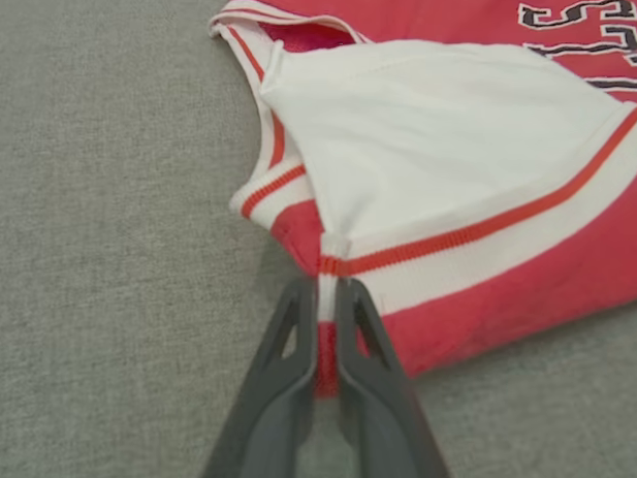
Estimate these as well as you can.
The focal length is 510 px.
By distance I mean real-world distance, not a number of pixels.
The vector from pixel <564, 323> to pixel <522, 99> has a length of 0.086 m.
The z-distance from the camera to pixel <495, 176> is 0.155 m.
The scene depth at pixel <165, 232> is 0.165 m.
